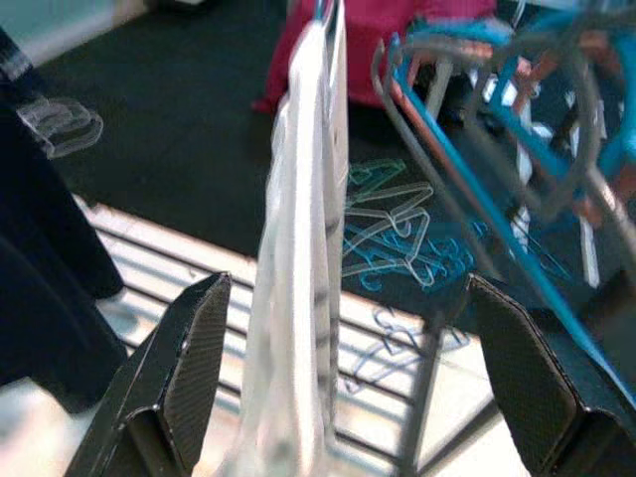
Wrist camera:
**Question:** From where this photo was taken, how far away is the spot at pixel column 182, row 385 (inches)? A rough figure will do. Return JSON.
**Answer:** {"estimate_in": 3}

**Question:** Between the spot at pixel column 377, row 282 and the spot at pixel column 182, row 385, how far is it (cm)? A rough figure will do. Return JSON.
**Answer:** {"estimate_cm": 95}

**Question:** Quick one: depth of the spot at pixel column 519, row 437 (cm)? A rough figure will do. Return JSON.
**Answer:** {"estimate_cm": 8}

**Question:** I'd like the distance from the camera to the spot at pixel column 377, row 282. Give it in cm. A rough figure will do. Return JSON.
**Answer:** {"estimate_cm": 101}

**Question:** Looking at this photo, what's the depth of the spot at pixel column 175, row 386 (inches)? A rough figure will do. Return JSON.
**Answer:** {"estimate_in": 3}

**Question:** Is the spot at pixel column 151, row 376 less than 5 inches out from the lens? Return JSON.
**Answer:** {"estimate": true}

